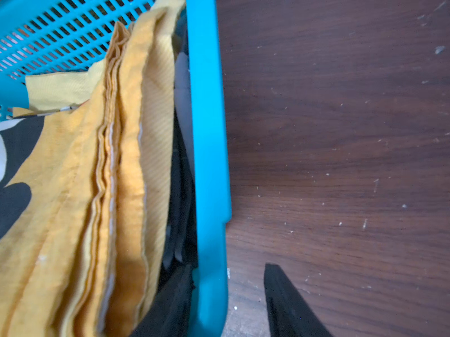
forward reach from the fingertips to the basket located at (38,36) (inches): 6.6
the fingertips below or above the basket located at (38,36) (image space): below
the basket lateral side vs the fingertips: left
